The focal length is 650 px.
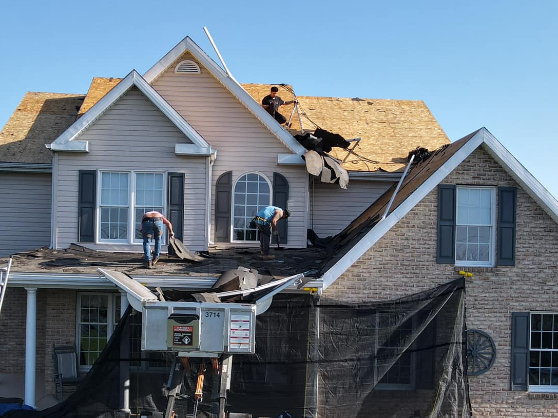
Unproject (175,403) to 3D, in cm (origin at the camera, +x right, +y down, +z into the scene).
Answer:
(-135, 253, 822)

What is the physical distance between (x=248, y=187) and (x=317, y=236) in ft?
6.80

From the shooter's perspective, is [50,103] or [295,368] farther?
[50,103]

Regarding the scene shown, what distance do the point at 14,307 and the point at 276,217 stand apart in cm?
612

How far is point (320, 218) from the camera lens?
16.0 metres

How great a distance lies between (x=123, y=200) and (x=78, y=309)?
2.53 meters

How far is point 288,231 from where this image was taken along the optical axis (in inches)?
584

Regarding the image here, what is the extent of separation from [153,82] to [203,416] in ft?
28.1

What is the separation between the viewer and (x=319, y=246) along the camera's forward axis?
14797mm

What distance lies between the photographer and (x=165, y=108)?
14.0 metres

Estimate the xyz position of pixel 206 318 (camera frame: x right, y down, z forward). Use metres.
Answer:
(-0.88, 1.32, 7.69)

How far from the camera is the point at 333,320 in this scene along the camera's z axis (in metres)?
10.5

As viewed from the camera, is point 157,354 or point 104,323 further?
point 104,323

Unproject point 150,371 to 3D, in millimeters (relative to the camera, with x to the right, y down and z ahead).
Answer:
(-2127, 2694, 10489)

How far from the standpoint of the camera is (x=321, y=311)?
10508mm

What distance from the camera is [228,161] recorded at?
14.9 meters

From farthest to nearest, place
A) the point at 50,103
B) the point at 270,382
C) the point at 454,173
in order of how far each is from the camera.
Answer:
the point at 50,103 → the point at 454,173 → the point at 270,382

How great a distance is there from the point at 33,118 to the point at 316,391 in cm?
1094

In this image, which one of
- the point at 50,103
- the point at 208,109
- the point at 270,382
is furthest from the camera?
the point at 50,103

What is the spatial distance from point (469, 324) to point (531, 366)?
1.42 metres

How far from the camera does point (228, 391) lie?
389 inches

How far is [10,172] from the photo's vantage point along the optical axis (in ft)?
49.6

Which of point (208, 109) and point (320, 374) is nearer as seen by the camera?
point (320, 374)
